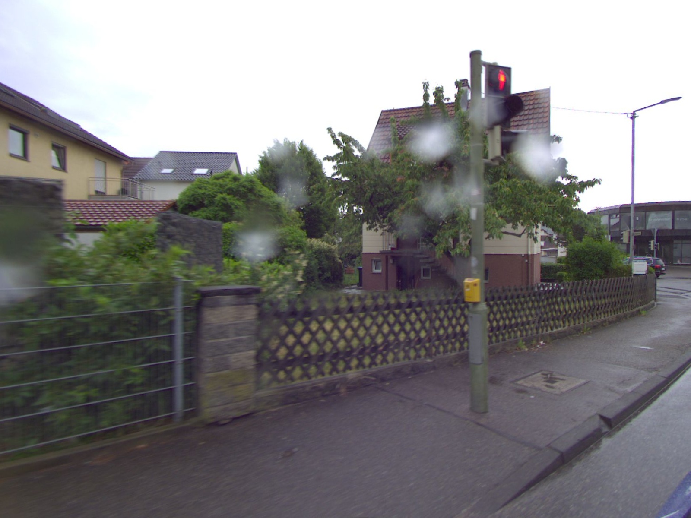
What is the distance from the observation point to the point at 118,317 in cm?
334

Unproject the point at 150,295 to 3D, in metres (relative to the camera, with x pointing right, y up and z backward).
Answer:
(-1.55, -0.28, -3.49)

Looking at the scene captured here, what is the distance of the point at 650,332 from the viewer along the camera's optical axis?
776 centimetres

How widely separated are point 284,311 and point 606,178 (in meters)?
8.81

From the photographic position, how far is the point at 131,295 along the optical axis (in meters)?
3.34

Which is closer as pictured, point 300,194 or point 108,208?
point 108,208

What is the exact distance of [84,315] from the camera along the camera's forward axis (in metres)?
3.24

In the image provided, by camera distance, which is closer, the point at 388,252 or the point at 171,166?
the point at 388,252

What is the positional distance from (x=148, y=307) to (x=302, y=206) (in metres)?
22.4

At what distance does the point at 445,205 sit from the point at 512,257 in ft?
26.4

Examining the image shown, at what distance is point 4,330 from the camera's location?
327cm

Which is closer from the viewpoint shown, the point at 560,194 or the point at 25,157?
the point at 560,194

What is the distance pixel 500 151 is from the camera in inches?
152

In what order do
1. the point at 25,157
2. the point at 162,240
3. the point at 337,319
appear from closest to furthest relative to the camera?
the point at 162,240, the point at 337,319, the point at 25,157

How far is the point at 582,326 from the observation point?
7707 millimetres

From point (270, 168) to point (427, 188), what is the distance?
1644 centimetres

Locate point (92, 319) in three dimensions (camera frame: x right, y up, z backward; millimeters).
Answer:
(-1863, -427, -3260)

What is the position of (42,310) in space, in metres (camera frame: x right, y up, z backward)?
(-2.25, -0.37, -3.31)

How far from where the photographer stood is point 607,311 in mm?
8664

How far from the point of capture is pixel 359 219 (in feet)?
46.4

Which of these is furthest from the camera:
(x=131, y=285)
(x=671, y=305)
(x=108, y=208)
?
(x=108, y=208)

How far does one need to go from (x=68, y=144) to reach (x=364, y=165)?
693 inches

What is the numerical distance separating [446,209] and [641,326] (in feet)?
15.3
